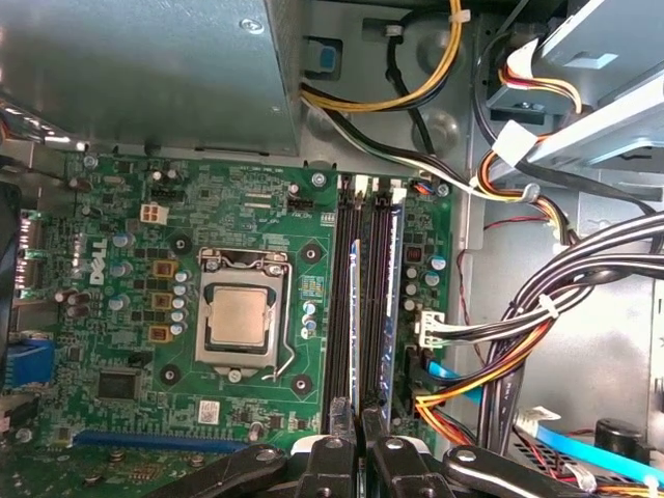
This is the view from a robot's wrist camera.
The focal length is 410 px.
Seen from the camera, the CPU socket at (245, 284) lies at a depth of 23.2 cm.
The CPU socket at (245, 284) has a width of 4.9 cm.
